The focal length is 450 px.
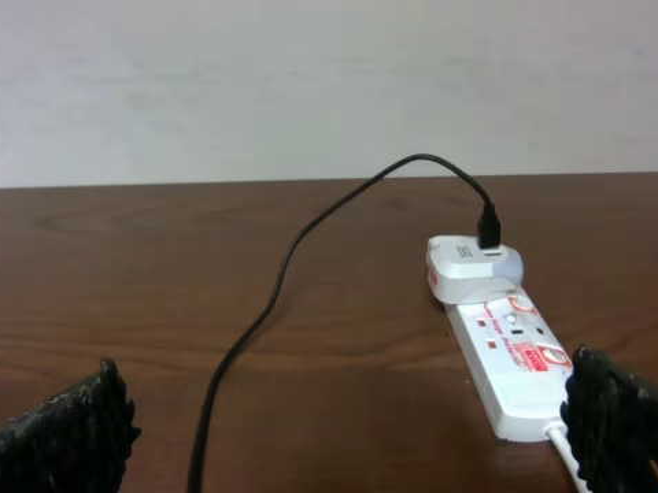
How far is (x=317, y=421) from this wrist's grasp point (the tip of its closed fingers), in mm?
206

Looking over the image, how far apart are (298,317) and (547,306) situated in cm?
21.3

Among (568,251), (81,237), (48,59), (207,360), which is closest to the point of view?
(207,360)

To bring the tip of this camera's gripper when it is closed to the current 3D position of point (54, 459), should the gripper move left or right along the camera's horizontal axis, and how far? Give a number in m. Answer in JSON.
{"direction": "left", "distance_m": 0.046}

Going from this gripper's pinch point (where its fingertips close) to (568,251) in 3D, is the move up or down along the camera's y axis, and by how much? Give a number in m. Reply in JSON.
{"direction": "up", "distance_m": 0.030}

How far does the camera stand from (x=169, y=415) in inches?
11.52

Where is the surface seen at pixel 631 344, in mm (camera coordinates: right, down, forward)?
(232, 75, 333)

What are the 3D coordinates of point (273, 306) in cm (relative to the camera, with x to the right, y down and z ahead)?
(-4.8, 5.1, 38.5)

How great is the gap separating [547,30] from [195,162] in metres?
0.478

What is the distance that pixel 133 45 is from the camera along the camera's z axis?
52.9 cm

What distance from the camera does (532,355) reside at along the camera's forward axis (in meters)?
0.292

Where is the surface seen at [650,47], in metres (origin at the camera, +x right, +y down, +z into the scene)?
(0.403, -0.250, 0.543)

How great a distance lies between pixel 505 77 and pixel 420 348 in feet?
1.310

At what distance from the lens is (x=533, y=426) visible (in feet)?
0.847

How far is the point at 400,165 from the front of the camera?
606mm

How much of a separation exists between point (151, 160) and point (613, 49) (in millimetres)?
614

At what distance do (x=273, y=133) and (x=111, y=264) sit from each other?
26.1cm

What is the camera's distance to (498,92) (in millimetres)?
568

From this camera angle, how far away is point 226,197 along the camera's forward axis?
1.901 ft

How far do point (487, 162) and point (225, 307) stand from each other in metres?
0.423

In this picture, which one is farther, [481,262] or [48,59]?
[48,59]

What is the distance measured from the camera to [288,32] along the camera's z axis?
0.526 metres

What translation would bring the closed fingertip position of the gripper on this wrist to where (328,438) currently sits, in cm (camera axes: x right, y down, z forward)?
(-0.2, 8.4, 17.9)

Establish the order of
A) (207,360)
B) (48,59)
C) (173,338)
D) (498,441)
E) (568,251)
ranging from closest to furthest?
(498,441) < (207,360) < (173,338) < (568,251) < (48,59)

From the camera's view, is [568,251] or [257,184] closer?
[568,251]

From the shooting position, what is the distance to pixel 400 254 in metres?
0.454

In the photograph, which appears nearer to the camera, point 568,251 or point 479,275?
point 479,275
